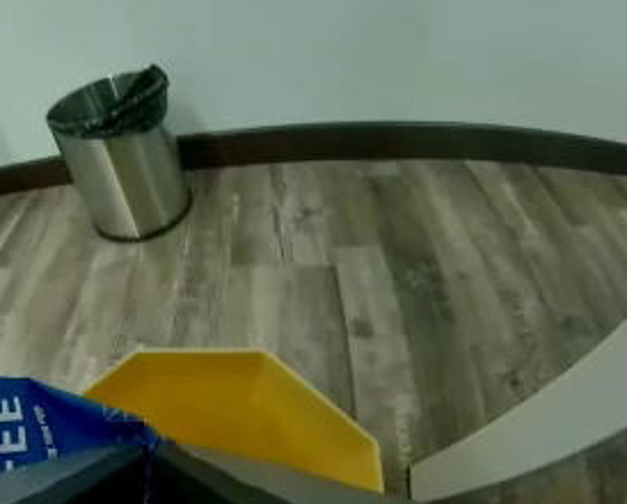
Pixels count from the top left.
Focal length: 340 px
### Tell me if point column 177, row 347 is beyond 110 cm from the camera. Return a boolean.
False

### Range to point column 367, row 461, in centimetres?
It's roughly 19.9 cm from the lens.

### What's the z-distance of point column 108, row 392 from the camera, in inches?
7.8 in.

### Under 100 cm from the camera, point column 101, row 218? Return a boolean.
True

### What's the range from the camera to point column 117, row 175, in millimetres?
Looks like 553 mm.

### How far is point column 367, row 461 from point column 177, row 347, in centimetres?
Around 40.7 cm.

